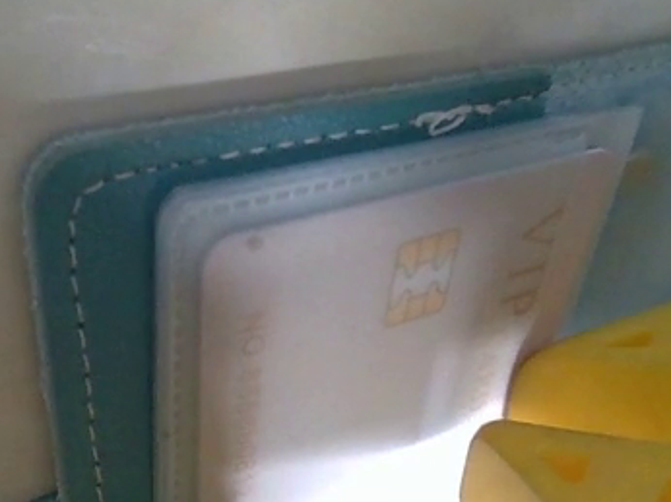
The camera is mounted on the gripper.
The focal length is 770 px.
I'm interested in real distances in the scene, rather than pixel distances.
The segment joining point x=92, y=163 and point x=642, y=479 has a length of 6.2 cm.
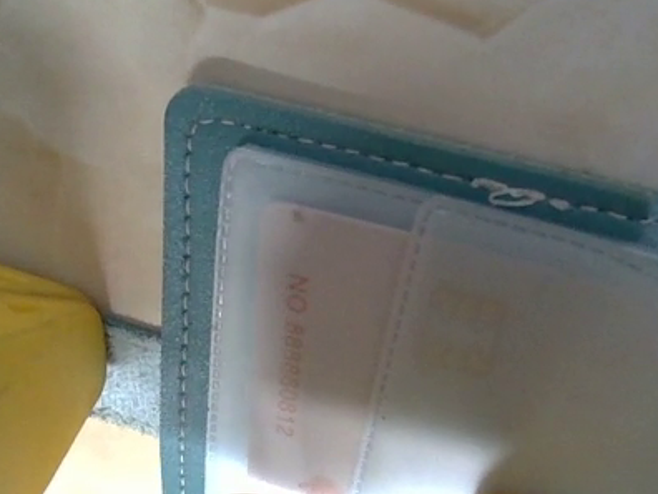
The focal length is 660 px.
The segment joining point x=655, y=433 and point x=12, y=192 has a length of 9.9 cm.
